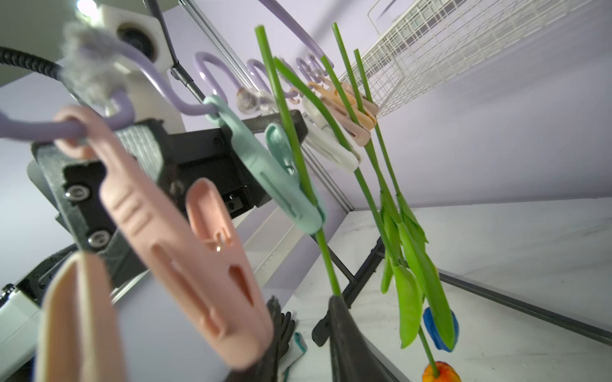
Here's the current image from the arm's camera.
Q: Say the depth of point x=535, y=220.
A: 37.6 cm.
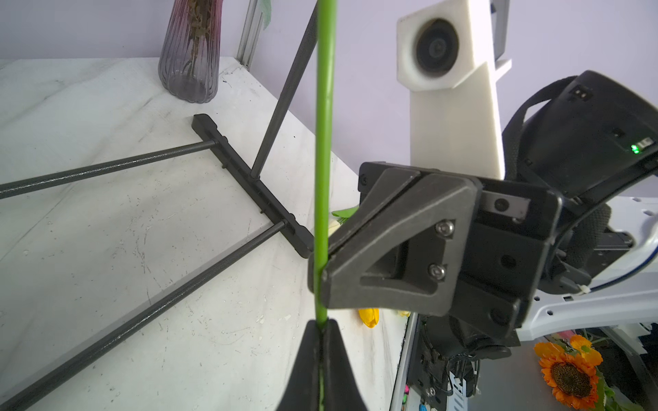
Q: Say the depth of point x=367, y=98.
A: 59.4 cm.
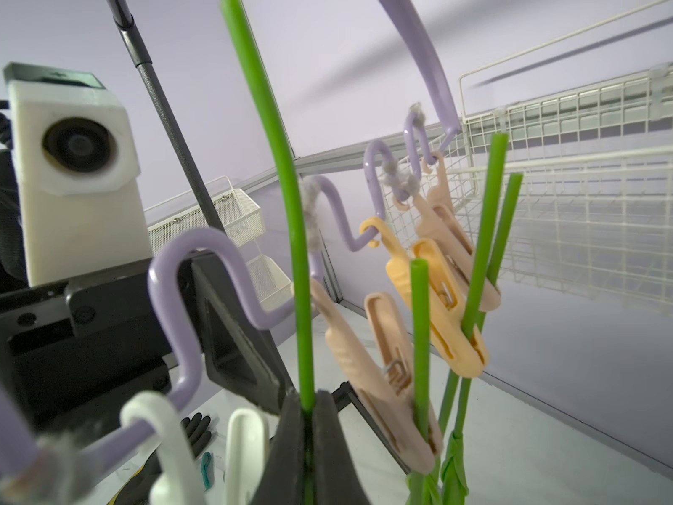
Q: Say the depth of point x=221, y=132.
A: 63.2 cm.
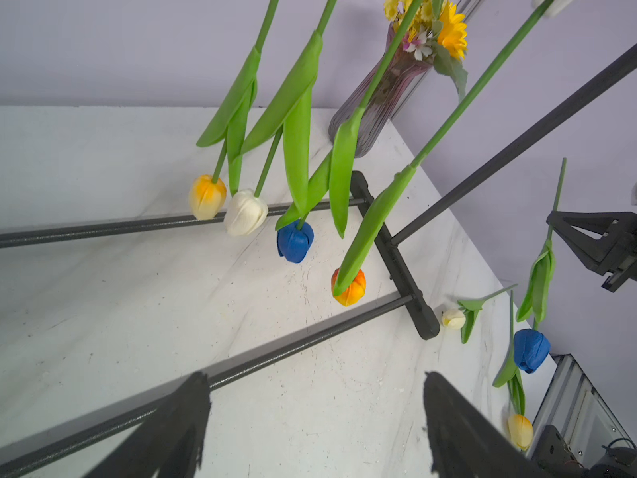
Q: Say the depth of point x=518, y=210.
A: 61.7 cm.
